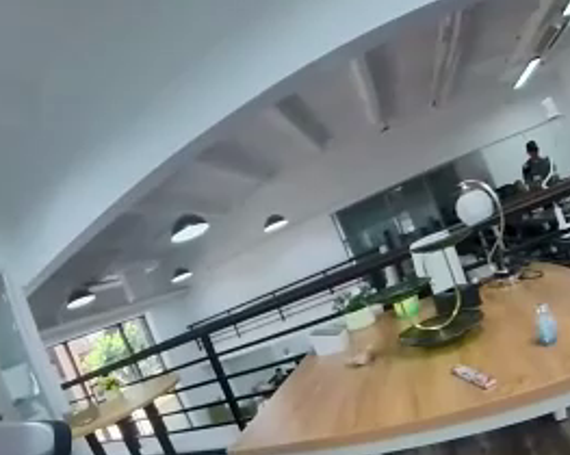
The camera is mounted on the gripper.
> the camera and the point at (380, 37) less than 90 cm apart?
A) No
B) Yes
A)
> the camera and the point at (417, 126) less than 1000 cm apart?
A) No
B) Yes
B)
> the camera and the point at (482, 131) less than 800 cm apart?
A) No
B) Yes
B)
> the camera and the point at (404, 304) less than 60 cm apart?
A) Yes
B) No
B)
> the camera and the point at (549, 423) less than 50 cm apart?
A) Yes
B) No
B)
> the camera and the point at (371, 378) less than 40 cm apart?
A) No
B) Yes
A)
